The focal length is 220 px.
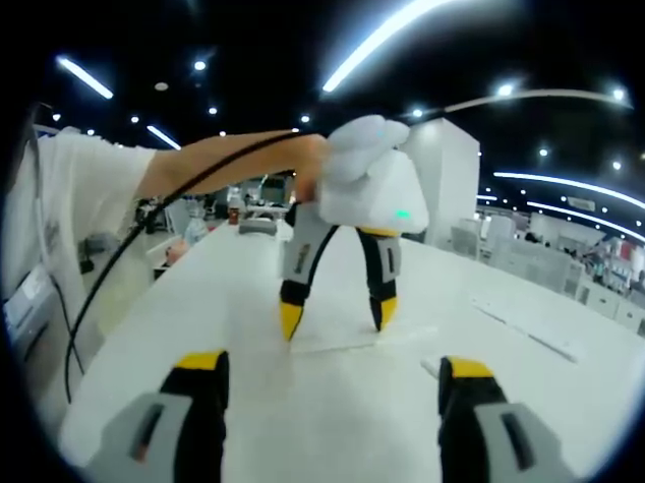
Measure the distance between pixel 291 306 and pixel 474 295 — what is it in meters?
0.42

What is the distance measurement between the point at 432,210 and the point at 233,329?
2.76 meters

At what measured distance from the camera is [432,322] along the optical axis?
0.26 m

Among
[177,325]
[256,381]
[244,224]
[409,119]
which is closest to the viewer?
[256,381]

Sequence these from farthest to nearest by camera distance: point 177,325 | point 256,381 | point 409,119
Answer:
1. point 409,119
2. point 177,325
3. point 256,381

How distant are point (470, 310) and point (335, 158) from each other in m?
0.36

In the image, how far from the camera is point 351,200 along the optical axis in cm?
12.0

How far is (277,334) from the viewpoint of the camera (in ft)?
0.69

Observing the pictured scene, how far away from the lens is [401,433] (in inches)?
3.62

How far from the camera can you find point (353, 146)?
103 millimetres

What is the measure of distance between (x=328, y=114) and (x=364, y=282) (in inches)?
144.62

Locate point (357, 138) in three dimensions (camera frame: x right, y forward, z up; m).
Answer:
(0.018, 0.101, 0.054)

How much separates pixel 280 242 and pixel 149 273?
1.484ft

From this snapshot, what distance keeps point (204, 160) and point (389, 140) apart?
0.657 feet

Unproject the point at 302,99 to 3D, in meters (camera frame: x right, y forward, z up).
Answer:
(-0.341, 2.869, 2.291)

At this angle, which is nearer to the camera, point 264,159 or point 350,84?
point 264,159

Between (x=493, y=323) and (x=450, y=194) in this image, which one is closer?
(x=493, y=323)

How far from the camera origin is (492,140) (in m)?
2.56

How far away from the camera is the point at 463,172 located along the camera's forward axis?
2.46 m

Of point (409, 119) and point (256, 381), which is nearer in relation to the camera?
point (256, 381)

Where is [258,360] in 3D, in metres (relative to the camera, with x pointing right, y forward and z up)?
(-0.058, 0.163, -0.105)

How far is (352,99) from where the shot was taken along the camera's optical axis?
9.030 feet

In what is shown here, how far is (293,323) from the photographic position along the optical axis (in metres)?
0.18
